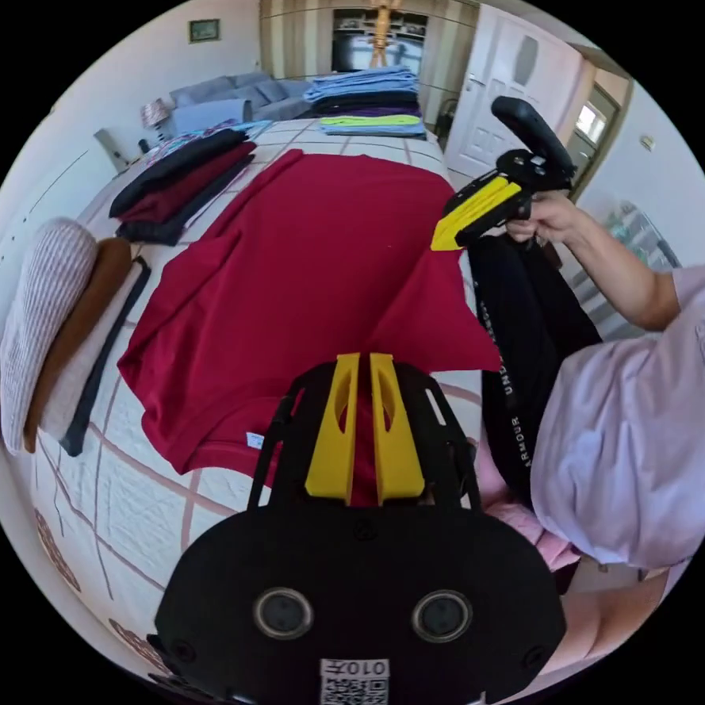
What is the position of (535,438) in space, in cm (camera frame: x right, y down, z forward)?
(31.5, 14.7, 28.7)

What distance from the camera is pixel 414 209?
39.0 cm

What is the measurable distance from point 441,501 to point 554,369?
0.43 meters

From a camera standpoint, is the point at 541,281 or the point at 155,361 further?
the point at 541,281

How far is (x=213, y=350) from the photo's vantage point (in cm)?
25.4

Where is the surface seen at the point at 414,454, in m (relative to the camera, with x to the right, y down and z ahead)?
(0.021, 0.035, 0.070)

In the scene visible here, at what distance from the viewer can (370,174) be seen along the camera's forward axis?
0.44 meters

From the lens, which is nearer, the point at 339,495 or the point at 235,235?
the point at 339,495

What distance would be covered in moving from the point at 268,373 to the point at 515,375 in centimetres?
41.2

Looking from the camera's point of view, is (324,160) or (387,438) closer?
(387,438)

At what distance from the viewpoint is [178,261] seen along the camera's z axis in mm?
294

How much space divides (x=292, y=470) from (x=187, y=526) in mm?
274

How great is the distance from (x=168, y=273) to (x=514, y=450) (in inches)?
27.09

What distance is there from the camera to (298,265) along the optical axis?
1.029 feet

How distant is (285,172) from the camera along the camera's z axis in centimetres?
44.4

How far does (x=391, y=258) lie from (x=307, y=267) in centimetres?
13.0

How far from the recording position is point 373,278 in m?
0.31

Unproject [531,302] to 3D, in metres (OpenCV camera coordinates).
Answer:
(0.369, -0.106, 0.364)

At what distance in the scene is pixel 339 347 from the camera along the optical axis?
0.27m

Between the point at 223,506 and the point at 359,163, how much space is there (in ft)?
2.43

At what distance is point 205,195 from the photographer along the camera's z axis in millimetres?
361

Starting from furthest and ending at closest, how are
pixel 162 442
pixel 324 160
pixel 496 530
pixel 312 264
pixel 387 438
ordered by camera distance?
pixel 324 160 → pixel 312 264 → pixel 162 442 → pixel 387 438 → pixel 496 530

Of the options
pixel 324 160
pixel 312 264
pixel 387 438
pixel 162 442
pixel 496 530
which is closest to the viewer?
pixel 496 530
